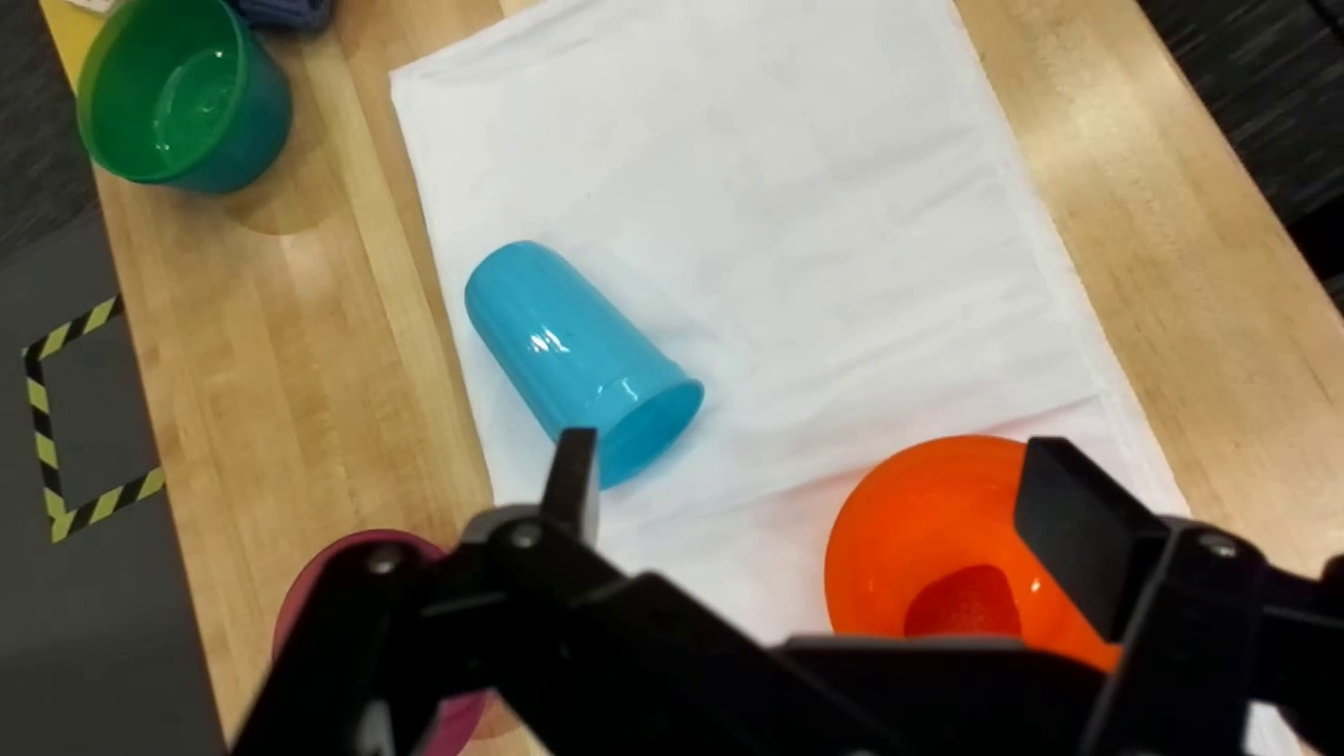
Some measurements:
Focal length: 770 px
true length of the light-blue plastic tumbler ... 13 centimeters
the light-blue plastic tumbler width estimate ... 6 centimeters
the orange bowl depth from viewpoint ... 34 centimeters
